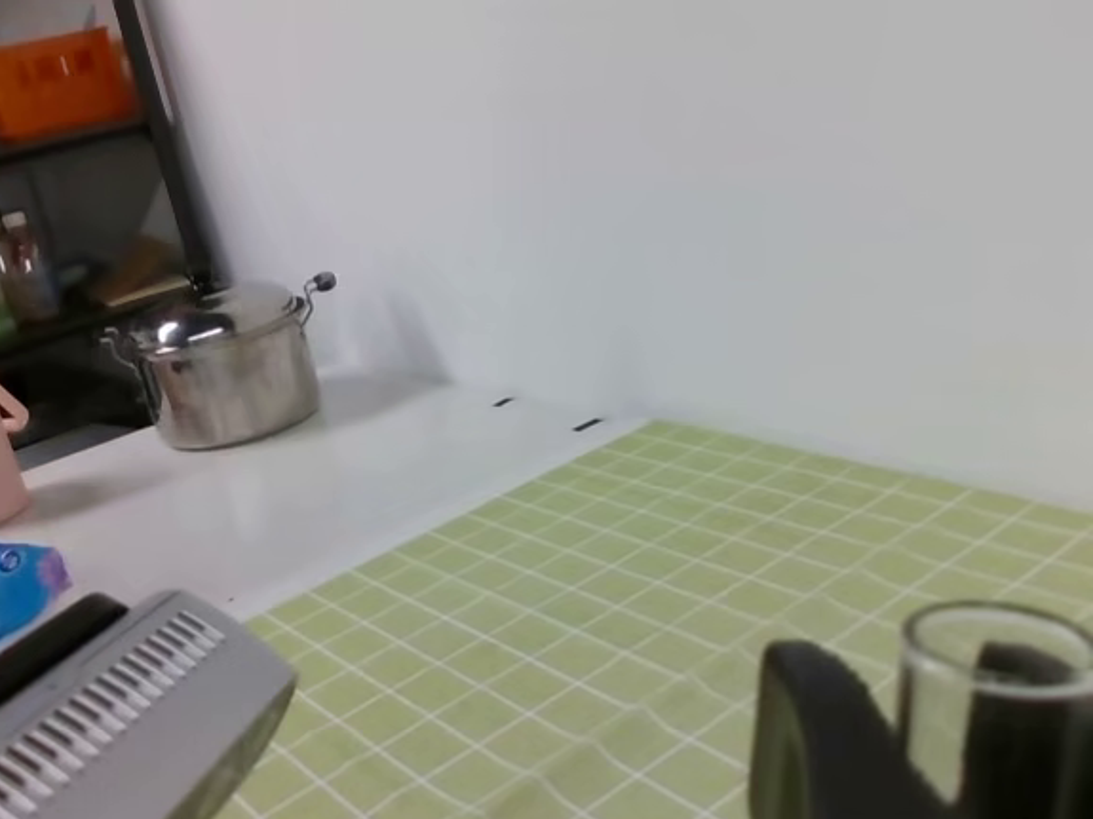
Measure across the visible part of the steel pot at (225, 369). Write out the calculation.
Real size ≈ 18.1 cm
Edge pixels: (216, 296), (260, 435)
Size in pixels = sqrt((260 - 216)^2 + (435 - 296)^2) = 146 px
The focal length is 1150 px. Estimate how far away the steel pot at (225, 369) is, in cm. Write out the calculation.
Depth = focal length * real size / size in pixels = 1150 * 18.1 / 146 = 142.6 cm
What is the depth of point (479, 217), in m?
1.249
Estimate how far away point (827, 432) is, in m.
0.948
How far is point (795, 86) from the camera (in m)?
0.860
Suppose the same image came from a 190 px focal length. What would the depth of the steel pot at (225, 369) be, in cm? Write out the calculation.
Depth = focal length * real size / size in pixels = 190 * 18.1 / 146 = 23.6 cm
